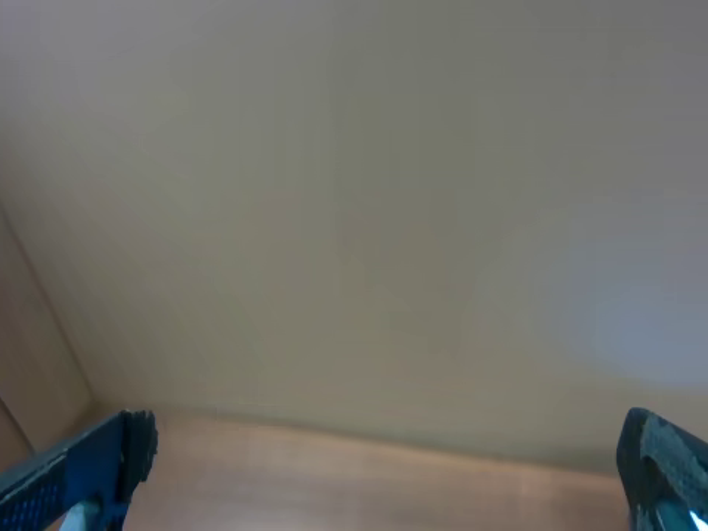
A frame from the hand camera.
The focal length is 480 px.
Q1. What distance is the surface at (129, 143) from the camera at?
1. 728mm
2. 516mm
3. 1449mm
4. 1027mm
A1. 2.

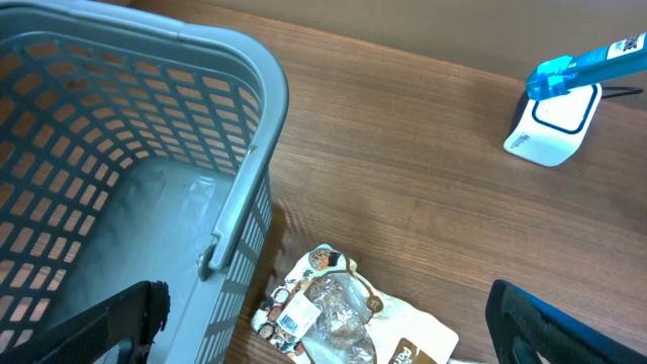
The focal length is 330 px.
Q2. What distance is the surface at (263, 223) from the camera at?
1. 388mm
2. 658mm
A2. 1.

